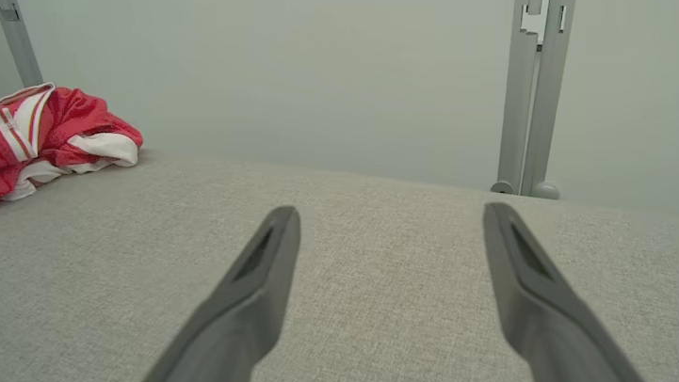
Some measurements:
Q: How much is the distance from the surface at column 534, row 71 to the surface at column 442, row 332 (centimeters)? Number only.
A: 49.6
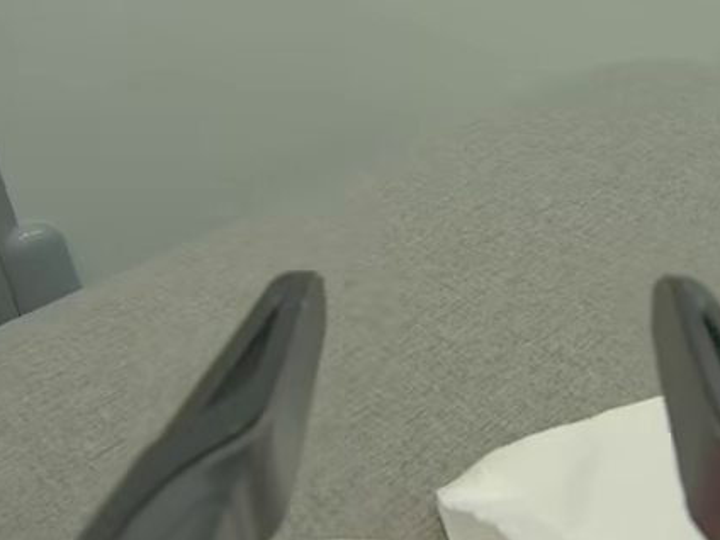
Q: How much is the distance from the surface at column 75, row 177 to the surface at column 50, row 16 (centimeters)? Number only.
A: 11.6
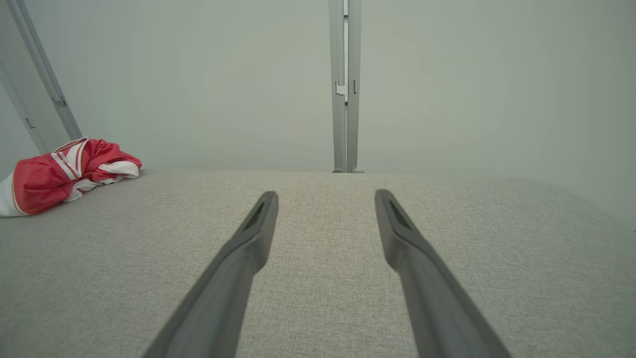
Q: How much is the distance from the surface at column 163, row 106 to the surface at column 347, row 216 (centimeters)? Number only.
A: 76.5
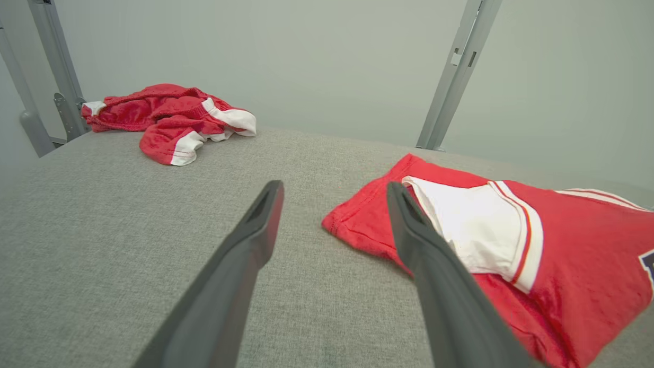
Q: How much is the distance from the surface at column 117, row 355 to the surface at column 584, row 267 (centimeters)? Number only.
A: 33.7
